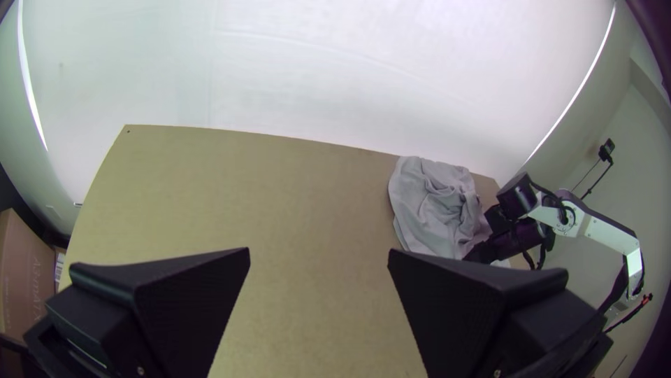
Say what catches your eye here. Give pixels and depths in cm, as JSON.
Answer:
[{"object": "t-shirt", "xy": [428, 218], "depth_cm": 48.7}]

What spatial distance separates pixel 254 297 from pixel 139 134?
425 millimetres

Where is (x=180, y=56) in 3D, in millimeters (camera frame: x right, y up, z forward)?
(-273, 266, 360)

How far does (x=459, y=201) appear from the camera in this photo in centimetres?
52.5

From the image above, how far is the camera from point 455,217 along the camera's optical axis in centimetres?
53.0

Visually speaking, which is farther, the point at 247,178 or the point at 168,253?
the point at 247,178

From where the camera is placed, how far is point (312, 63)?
436 mm

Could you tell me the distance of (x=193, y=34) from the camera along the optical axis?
333mm

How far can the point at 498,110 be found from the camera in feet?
1.907

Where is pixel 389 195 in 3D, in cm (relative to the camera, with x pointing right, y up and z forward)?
(14.7, -0.8, 49.9)

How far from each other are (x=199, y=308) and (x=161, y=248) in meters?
0.315

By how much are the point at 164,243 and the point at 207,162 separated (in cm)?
18.0

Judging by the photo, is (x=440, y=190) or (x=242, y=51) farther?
(x=440, y=190)

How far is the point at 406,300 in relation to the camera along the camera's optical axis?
0.087 meters

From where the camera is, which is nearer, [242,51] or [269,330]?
[269,330]

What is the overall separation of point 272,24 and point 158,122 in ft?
1.121

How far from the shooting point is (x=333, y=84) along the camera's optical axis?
47.9 centimetres

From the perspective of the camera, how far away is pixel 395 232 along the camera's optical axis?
17.94 inches
